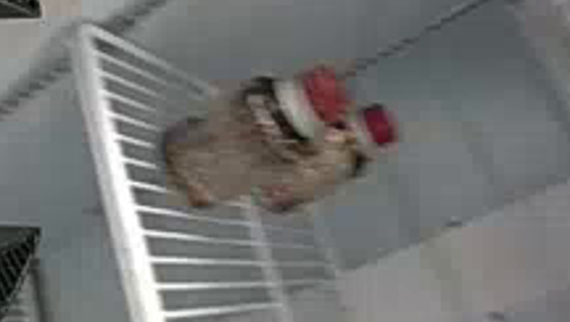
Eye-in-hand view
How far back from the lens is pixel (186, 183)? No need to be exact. About 38 cm from the camera.
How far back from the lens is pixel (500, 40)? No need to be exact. About 59 cm from the camera.
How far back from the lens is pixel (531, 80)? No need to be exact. About 58 cm from the camera.
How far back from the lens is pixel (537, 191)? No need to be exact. About 57 cm from the camera.
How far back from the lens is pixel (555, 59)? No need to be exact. About 54 cm from the camera.
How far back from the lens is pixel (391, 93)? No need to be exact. About 63 cm from the camera.
